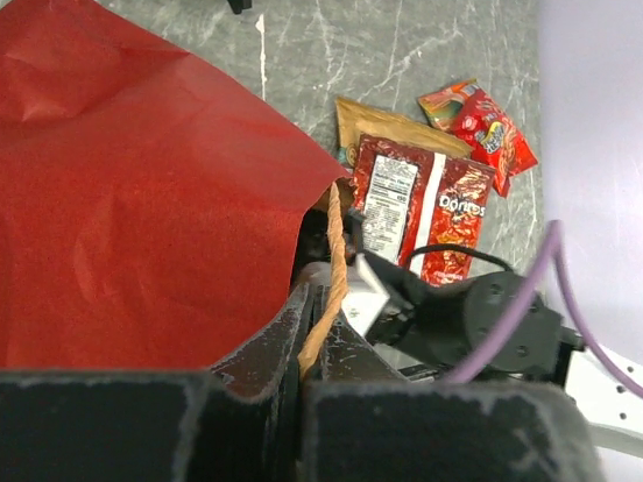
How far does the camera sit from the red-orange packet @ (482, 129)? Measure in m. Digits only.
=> 0.616
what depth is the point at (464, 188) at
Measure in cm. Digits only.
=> 55.7
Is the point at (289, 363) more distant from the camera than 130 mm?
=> No.
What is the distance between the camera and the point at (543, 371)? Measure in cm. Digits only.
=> 26.5
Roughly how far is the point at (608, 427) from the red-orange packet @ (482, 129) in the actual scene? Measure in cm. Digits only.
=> 41.5
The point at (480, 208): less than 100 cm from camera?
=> Yes.
